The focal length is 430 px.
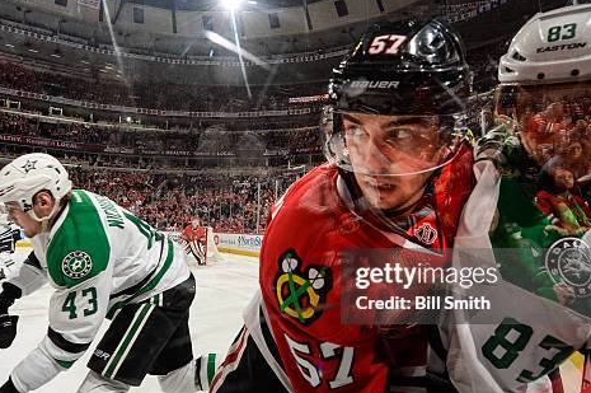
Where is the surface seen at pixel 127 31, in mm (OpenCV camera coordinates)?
(-744, -731, 1877)

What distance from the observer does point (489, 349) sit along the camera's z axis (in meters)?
0.54

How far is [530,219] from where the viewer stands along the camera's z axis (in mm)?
490

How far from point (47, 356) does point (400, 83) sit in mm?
1099

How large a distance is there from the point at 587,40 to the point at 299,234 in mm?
439

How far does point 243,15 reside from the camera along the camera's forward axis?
141 cm

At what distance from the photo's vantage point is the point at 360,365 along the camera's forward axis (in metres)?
0.59

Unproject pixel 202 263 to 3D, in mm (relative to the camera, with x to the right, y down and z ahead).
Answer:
(-1071, 776, 4896)

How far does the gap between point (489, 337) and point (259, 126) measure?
103cm

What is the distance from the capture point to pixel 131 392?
1591 millimetres

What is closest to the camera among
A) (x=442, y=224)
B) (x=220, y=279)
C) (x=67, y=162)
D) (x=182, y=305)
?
(x=442, y=224)

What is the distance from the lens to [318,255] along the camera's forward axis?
0.57 metres

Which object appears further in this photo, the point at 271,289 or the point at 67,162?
the point at 67,162

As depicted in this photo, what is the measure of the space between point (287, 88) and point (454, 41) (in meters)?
0.61

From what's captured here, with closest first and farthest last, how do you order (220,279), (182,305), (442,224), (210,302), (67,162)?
(442,224)
(182,305)
(67,162)
(210,302)
(220,279)

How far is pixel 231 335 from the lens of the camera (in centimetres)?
227

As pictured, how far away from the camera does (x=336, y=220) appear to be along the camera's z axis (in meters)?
0.58

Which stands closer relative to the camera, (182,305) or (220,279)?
(182,305)

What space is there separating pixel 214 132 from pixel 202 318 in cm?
135

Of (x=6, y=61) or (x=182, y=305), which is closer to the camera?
(x=182, y=305)

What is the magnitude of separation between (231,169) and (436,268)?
1208mm

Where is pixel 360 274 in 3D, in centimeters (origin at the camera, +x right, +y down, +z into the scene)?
(9, 10, 58)

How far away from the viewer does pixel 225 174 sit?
174 cm
